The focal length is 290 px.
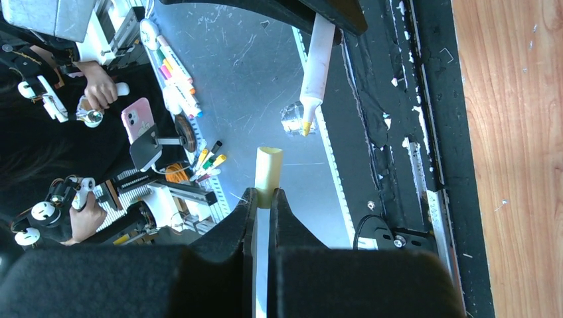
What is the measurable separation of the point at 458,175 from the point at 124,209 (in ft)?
3.010

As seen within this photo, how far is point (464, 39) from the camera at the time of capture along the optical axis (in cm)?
22.0

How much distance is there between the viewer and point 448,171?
27.5 centimetres

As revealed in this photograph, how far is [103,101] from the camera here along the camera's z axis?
0.687 m

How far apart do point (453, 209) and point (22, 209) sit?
927 millimetres

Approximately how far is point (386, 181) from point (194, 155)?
1.633 ft

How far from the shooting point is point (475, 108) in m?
0.233

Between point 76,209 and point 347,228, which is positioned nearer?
point 347,228

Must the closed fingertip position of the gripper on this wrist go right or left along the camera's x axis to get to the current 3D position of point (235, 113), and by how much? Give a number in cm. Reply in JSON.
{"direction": "left", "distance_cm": 6.9}

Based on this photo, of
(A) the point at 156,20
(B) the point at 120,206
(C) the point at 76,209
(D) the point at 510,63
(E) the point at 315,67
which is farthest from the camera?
(B) the point at 120,206

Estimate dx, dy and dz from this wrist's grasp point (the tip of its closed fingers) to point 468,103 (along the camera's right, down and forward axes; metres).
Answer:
(0.163, -0.065, 0.086)

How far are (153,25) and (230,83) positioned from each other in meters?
0.240

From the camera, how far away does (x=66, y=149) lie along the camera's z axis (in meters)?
0.736

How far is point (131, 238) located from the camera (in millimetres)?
893

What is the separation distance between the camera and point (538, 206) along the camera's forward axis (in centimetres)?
22.8

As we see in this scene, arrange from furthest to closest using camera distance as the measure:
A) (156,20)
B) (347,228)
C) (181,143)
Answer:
(181,143) > (156,20) > (347,228)

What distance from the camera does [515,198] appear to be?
0.778 feet

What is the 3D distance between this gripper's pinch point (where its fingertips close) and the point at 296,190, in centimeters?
30.2

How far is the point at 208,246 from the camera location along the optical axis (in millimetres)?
74

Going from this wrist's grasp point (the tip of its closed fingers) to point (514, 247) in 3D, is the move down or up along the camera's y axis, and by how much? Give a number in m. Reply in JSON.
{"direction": "down", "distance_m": 0.061}

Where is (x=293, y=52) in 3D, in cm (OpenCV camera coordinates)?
(1.8, -12.7, 34.6)

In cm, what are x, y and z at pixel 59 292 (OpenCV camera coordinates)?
(-2.4, 1.5, 3.0)

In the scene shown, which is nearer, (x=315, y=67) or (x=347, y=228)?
(x=315, y=67)

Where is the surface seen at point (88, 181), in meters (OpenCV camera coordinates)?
(-0.495, 0.062, 0.739)

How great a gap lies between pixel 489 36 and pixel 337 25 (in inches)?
4.95

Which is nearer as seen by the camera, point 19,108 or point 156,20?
point 156,20

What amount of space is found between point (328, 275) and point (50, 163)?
0.909 metres
